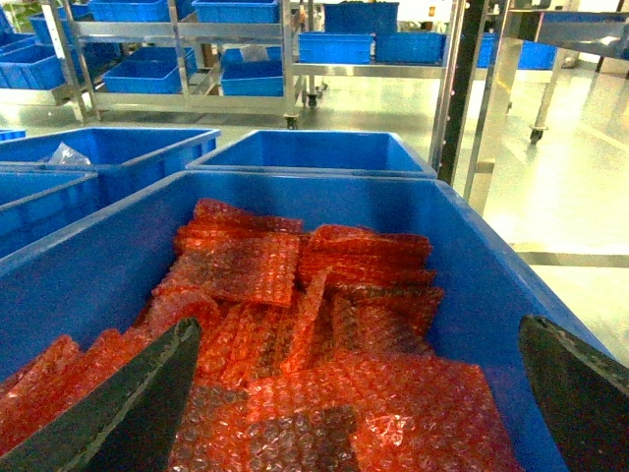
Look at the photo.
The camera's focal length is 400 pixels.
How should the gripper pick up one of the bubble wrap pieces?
Gently pinch a loose edge.

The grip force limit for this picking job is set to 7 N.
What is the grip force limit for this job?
The grip force limit is 7 N.

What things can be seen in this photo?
There are plastic bins, bubble wrap pieces, metal shelving on wheels and two dark gripper fingers.

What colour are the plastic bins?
The plastic bins are blue.

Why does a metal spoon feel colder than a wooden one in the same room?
Metal conducts heat away from your hand faster than wood does.

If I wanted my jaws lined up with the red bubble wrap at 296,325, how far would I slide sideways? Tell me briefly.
Just about 32mm left.

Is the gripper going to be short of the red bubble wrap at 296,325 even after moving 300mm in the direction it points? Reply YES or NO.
NO.

